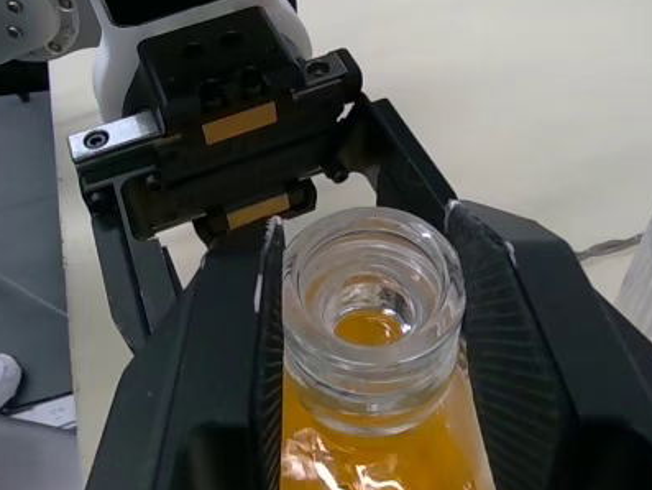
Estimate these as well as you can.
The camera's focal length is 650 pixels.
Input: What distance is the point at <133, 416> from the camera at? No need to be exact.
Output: Around 6 centimeters.
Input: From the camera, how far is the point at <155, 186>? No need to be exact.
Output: Around 15 centimeters.
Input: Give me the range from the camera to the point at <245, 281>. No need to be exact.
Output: Around 7 centimeters.
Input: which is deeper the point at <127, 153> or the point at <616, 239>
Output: The point at <616, 239>.
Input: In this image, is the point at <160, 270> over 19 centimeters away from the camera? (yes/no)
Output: No.
